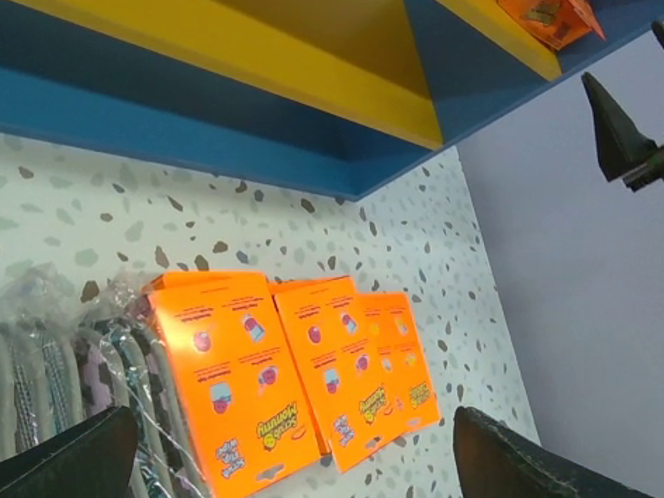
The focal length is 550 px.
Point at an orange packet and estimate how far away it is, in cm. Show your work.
Location: (221, 329)
Edges: (206, 282), (269, 484)
Span in pixels = √((269 - 206)² + (484 - 282)²) = 212 px
Actual span ≈ 15.0 cm
Depth = focal length × actual span / span in pixels = 550 × 15.0 / 212 = 38.9 cm
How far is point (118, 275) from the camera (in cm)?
44.2
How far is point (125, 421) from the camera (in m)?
0.14
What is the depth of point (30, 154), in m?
0.42
